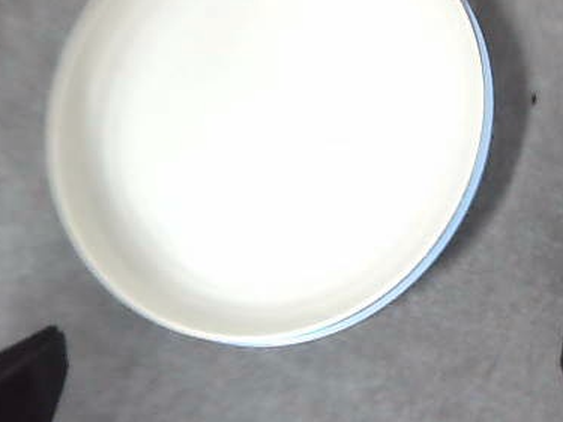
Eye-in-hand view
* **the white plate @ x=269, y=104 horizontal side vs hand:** left
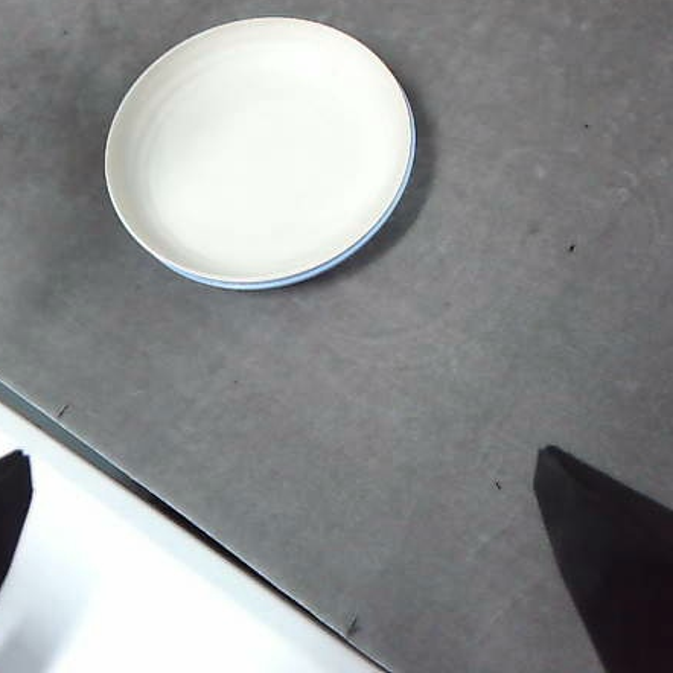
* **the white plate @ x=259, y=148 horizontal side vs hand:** left
